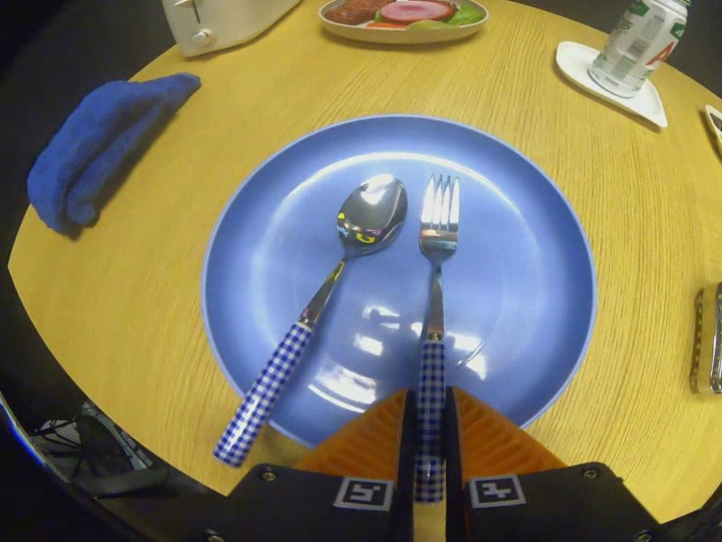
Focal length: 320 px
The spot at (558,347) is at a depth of 142 millimeters.
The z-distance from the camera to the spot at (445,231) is 175 millimeters.
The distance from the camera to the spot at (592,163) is 188 millimeters.
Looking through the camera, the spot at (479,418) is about 104 millimeters away.
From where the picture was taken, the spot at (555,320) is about 150 millimeters away.
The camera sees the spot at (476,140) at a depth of 172 millimeters.
